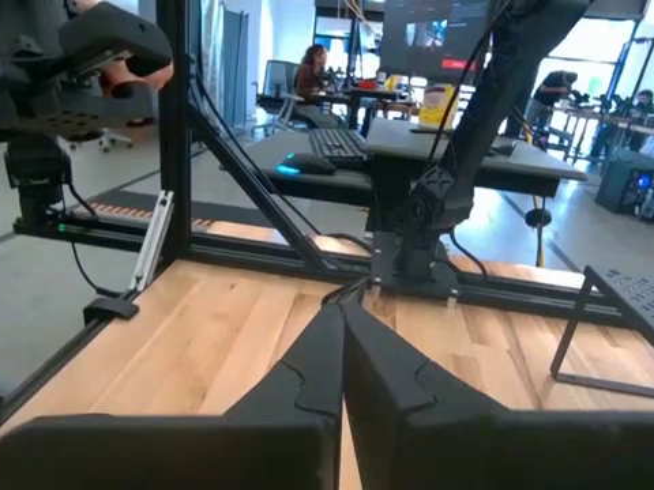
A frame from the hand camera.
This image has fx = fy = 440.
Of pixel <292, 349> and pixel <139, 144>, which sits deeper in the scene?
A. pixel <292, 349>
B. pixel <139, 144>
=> B
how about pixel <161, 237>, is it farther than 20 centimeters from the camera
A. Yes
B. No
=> A
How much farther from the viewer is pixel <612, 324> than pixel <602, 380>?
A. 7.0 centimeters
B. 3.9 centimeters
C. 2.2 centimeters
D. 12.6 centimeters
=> D
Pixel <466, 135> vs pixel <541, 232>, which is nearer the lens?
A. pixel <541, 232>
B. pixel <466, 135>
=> B
